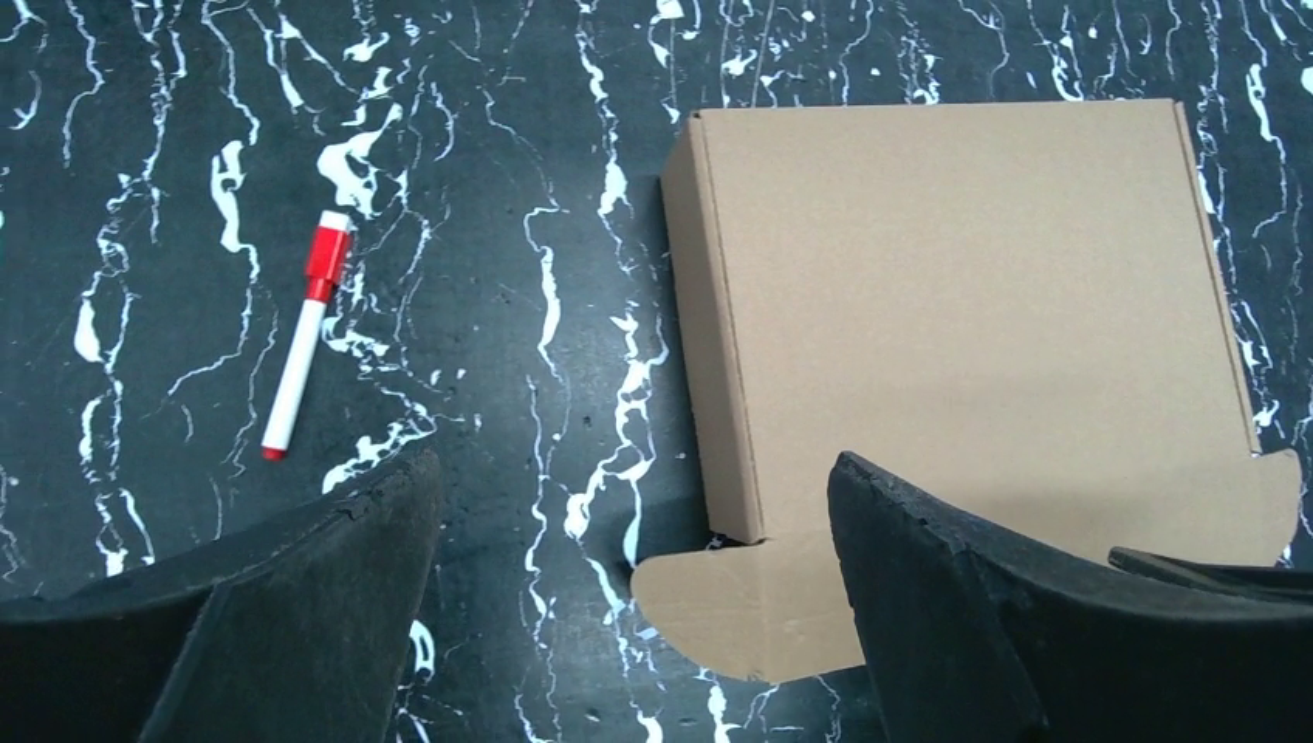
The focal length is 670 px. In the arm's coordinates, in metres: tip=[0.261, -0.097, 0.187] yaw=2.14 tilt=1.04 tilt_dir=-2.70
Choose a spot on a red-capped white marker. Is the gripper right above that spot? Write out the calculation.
Red-capped white marker: at (330, 246)
Where the gripper would land: (565, 467)
Gap right in the image ≈ -0.107 m
Gap up in the image ≈ 0.097 m
Image right, in the arm's axes = (cos(yaw), sin(yaw)) = (cos(2.14), sin(2.14)) = (-0.539, 0.842)
Image up, in the arm's axes = (-sin(yaw), cos(yaw)) = (-0.842, -0.539)
Move = gap right × image right + gap up × image up = -0.107 × (-0.539, 0.842) + 0.097 × (-0.842, -0.539) = (-0.024, -0.142) m
New position = tip + move = (0.261, -0.097) + (-0.024, -0.142) = (0.237, -0.239) m
Distance to move = √((-0.024)² + (-0.142)²) = 0.144 m
Lined up (within 0.02 m)? 0.144 ≥ 0.02, so no
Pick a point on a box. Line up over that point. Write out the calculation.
Box: at (954, 316)
Where the gripper would land: (565, 467)
Gap right in the image ≈ 0.164 m
Gap up in the image ≈ 0.065 m
Image right, in the arm's axes = (cos(yaw), sin(yaw)) = (cos(2.14), sin(2.14)) = (-0.539, 0.842)
Image up, in the arm's axes = (-sin(yaw), cos(yaw)) = (-0.842, -0.539)
Move = gap right × image right + gap up × image up = 0.164 × (-0.539, 0.842) + 0.065 × (-0.842, -0.539) = (-0.143, 0.103) m
New position = tip + move = (0.261, -0.097) + (-0.143, 0.103) = (0.118, 0.006) m
Distance to move = √((-0.143)² + 0.103²) = 0.176 m
Lined up before moving (within 0.02 m)? 0.176 ≥ 0.02, so no
